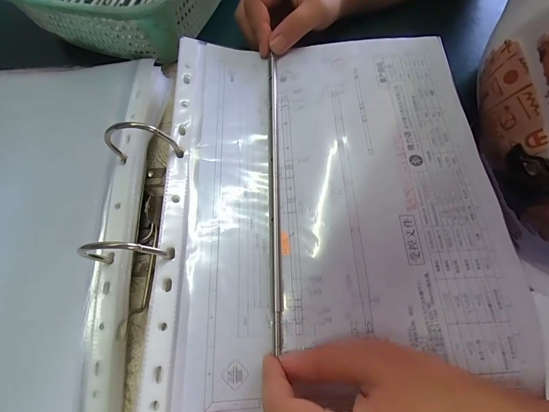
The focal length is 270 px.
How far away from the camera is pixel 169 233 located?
0.603ft

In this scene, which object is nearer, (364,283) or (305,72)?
(364,283)

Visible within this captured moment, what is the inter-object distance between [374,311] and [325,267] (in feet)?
0.131

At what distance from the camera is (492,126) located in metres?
0.223

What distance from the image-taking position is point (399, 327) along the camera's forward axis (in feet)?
0.553

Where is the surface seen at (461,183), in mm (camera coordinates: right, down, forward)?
(135, -16, 197)

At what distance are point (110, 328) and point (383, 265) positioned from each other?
7.15 inches

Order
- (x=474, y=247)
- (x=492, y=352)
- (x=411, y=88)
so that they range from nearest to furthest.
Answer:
1. (x=492, y=352)
2. (x=474, y=247)
3. (x=411, y=88)

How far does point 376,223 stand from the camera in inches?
7.57

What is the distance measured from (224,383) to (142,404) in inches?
1.73

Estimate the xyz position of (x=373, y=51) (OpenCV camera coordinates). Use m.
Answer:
(0.089, -0.139, 0.244)

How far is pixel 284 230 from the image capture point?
0.196 m

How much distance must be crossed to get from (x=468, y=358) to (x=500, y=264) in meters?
0.063

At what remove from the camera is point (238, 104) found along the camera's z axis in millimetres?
233

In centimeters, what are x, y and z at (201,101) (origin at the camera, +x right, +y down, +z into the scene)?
(-6.1, -8.7, 22.6)

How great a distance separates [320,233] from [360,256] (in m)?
0.031

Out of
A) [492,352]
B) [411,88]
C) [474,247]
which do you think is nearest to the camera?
[492,352]

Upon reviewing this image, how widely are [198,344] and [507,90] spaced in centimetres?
28.7

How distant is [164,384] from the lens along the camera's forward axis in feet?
0.503

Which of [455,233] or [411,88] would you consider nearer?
[455,233]

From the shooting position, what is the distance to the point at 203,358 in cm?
16.4

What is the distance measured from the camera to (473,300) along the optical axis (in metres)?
0.171

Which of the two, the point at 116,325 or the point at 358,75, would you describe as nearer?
the point at 116,325
